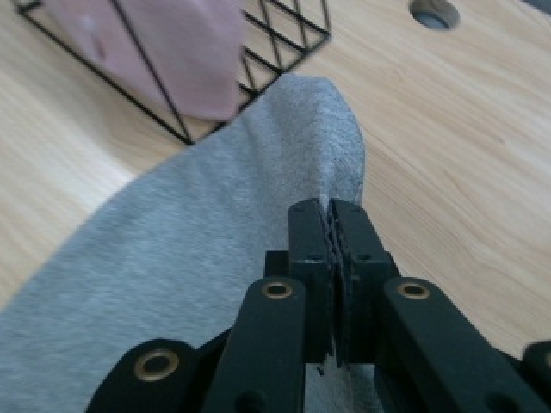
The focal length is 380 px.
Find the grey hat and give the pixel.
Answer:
[186,233]

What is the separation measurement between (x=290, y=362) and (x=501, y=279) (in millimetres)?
231

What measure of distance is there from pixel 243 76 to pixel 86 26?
0.358 ft

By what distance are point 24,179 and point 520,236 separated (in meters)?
0.324

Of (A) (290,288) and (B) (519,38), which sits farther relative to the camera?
(B) (519,38)

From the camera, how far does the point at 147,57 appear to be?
0.697 ft

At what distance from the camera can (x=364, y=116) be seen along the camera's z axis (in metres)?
0.279

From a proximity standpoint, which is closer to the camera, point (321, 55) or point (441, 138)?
point (441, 138)

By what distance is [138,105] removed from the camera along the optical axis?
0.875ft

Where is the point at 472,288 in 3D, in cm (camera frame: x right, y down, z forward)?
(12.3, 5.1, 22.8)

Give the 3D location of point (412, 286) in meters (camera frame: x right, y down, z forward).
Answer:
(0.026, 0.015, 0.070)

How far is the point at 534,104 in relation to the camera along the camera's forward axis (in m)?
0.300

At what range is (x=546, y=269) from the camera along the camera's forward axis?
237 millimetres

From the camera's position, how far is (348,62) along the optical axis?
303mm

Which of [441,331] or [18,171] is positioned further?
[18,171]

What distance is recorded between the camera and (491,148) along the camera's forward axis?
27.6cm

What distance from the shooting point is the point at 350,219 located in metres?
0.094

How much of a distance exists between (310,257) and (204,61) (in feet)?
0.569
